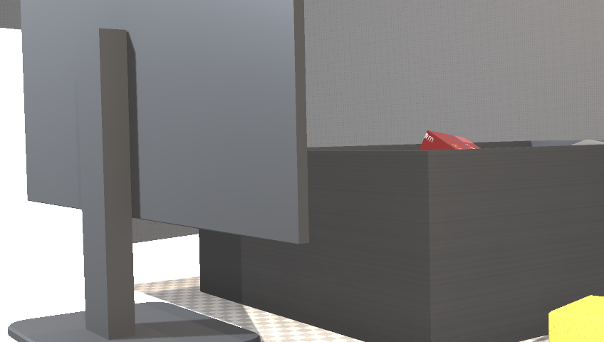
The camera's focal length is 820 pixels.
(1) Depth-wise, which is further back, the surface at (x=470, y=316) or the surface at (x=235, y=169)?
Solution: The surface at (x=470, y=316)
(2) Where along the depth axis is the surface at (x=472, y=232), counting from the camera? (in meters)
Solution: Roughly 0.683 meters
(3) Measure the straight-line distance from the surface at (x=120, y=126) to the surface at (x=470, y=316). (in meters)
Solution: Roughly 0.341 meters
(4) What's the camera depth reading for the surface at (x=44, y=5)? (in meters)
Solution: Roughly 0.899 meters
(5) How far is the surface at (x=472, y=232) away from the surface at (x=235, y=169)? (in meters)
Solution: Roughly 0.223 meters
